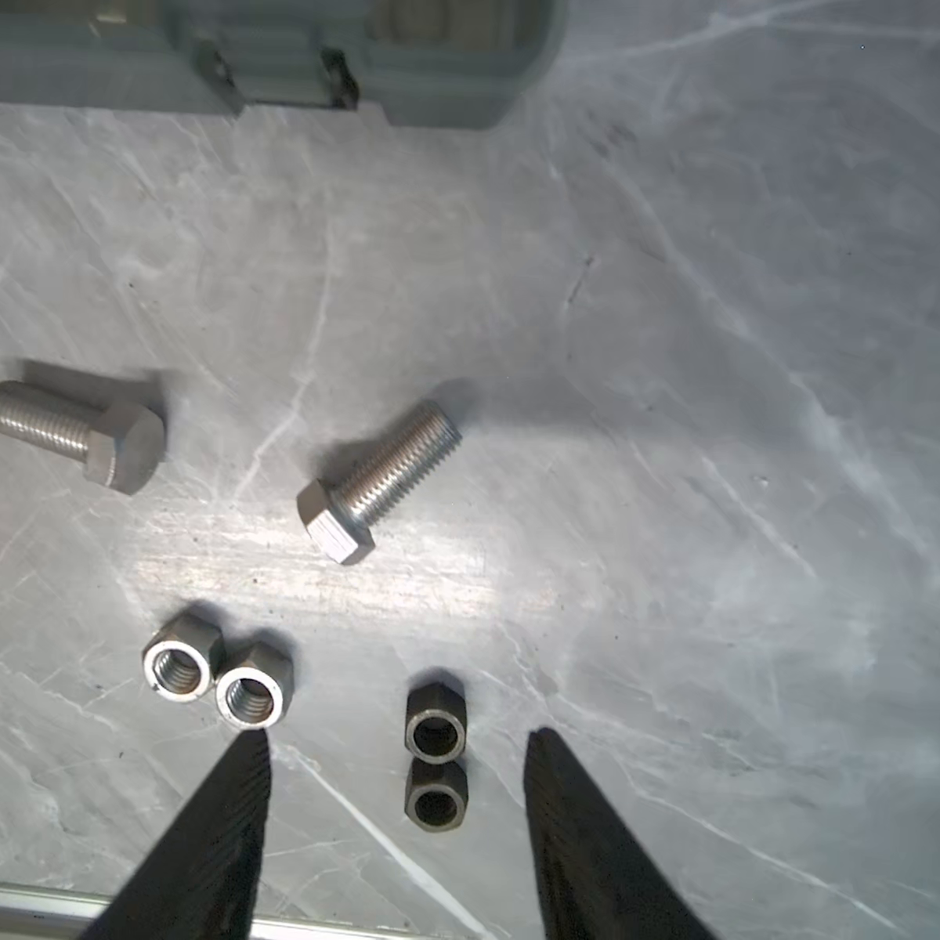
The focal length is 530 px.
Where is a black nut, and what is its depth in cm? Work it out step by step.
Location: (437, 781)
Endpoints: (434, 831), (438, 764)
Size in pixels = √((438 - 434)² + (831 - 764)²) = 67 px
Physical size ≈ 2.4 cm
Distance from the camera = focal length · physical size / size in pixels = 530 · 2.4 / 67 = 19.0 cm
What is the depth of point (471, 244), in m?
0.149
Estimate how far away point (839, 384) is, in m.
0.151
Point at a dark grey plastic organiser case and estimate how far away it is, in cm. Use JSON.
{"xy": [442, 60], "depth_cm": 9.7}
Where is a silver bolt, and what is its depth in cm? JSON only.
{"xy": [113, 439], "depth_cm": 14.6}
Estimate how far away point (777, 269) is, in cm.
14.5
